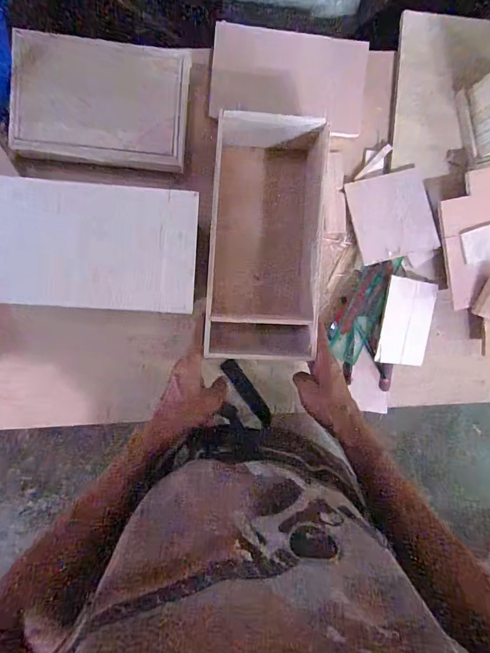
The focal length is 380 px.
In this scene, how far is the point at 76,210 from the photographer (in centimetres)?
41.7

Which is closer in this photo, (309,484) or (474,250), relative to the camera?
(309,484)

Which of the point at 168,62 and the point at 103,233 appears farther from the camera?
the point at 168,62

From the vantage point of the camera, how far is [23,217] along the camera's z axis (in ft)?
1.344

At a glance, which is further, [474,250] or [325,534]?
[474,250]

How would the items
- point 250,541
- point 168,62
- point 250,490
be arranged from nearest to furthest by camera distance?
1. point 250,541
2. point 250,490
3. point 168,62

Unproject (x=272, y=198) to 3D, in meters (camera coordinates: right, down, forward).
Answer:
(0.041, -0.188, 0.565)

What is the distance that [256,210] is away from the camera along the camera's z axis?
56.5cm

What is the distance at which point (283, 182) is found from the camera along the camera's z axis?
0.562 m

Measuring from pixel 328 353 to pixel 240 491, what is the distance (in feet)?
0.699

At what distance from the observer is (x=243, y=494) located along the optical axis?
1.097 feet

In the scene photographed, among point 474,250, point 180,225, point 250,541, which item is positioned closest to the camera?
point 250,541

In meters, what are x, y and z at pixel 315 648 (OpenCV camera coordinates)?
(0.038, 0.172, 0.205)

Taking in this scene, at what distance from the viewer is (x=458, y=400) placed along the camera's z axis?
1.989 ft

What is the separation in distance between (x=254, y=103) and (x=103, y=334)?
1.324ft

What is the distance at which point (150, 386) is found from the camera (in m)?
0.573

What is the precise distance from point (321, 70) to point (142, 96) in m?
0.253

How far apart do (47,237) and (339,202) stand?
0.389m

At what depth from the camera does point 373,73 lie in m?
0.558

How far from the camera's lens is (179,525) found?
12.03 inches

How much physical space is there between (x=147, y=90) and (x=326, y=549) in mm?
528

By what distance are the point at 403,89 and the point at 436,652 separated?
646 millimetres

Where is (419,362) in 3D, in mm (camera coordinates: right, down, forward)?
(269, 56, 590)
